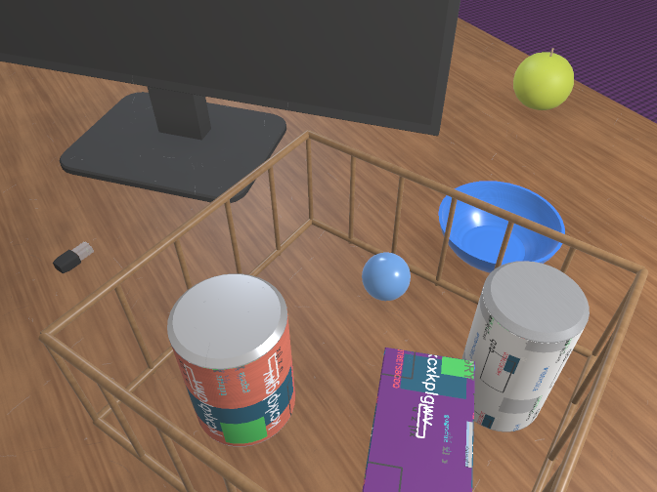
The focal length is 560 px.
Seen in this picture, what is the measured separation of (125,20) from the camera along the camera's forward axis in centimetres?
56.1

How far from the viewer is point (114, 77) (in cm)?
61.6

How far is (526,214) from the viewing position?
54.6 centimetres

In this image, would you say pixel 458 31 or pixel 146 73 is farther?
pixel 458 31

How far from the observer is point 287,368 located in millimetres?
374

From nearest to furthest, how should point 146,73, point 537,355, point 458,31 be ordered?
point 537,355 → point 146,73 → point 458,31

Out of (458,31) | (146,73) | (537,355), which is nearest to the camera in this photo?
(537,355)

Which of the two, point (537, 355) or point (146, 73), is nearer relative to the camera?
point (537, 355)

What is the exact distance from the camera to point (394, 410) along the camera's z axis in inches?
13.56

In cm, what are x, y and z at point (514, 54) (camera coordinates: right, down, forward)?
(28.4, -29.3, 83.3)

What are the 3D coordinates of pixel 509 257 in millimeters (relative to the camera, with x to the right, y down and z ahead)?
(175, 11, 527)

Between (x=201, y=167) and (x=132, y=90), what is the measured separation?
0.714ft

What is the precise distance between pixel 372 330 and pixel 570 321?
0.18m

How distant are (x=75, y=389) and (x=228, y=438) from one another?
10.6 centimetres

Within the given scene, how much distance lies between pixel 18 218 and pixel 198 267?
0.666 ft

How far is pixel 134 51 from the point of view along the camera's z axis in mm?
584

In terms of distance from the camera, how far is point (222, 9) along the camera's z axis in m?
0.52

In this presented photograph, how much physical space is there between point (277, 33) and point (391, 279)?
0.834 ft

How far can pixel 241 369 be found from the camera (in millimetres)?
331

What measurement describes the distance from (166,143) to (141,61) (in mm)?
95

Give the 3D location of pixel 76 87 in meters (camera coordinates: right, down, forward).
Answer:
(-0.334, -0.211, 0.758)

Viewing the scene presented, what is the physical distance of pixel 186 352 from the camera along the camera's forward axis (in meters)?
0.33
